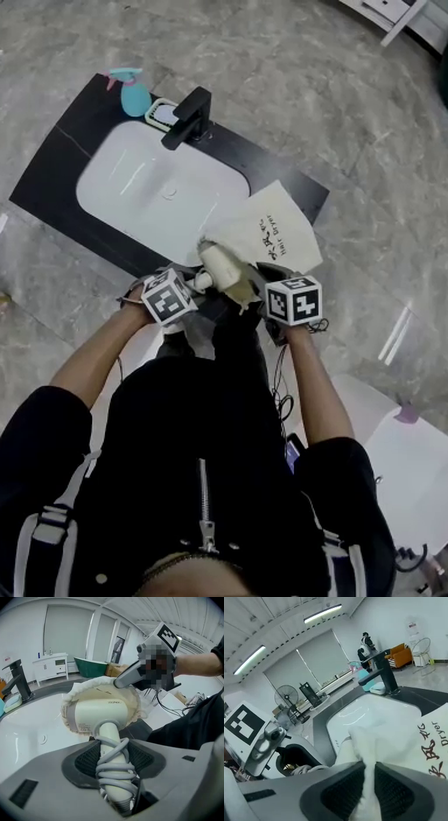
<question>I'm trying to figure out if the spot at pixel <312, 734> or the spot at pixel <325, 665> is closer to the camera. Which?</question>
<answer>spot at pixel <312, 734></answer>
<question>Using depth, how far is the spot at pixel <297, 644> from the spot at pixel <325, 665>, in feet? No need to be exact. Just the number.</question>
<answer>5</answer>
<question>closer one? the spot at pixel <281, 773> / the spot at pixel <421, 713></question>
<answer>spot at pixel <281, 773></answer>
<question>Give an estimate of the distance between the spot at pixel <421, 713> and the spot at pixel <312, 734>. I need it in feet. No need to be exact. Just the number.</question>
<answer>8</answer>
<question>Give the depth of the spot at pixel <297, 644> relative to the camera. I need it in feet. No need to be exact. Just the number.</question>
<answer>13</answer>
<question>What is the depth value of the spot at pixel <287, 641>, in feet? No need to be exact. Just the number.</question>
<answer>13</answer>
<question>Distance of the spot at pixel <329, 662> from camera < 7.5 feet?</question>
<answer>No.</answer>
